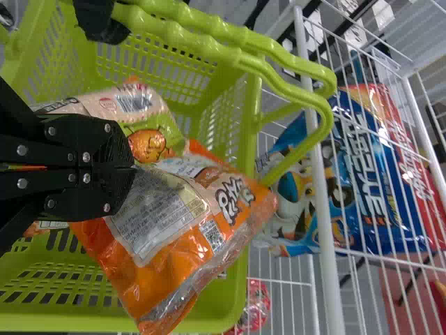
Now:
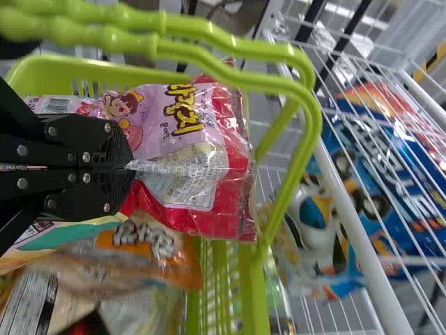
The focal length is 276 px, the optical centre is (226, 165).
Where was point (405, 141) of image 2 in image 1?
[383, 148]
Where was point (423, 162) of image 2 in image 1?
[390, 169]
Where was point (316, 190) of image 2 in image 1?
[297, 168]
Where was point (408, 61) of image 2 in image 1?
[413, 70]
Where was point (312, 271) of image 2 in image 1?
[275, 233]
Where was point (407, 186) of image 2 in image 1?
[371, 186]
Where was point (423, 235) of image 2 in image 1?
[369, 227]
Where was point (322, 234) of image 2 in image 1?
[292, 206]
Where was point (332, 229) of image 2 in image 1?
[301, 205]
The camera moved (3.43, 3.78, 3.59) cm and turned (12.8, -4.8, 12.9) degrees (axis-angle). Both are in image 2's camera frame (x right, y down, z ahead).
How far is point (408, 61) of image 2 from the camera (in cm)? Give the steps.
In image 1: (413, 70)
Lens distortion: small
With the camera's turn undone = (413, 70) rotated by (-12.8, 4.8, -12.9) degrees = (415, 90)
Shift in y = 90 − 61 = 29 px
Pixels from centre = 90 − 165 = -75 px
Depth = (focal length × move down − pixels from centre × move ahead) / shift = (276 × 3.78 − (-75) × 3.59) / 29 = (1043.28 − (-269.25)) / 29 = 1312.53 / 29 = 45.3 cm
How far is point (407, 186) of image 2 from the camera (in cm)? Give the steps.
In image 1: (371, 186)
Lens distortion: small
With the camera's turn undone = (371, 186) rotated by (-12.8, 4.8, -12.9) degrees = (415, 213)
Shift in y = 213 − 186 = 27 px
Pixels from centre = 213 − 165 = 48 px
Depth = (focal length × move down − pixels from centre × move ahead) / shift = (276 × 3.78 − 48 × 3.59) / 27 = (1043.28 − 172.32) / 27 = 870.96 / 27 = 32.3 cm
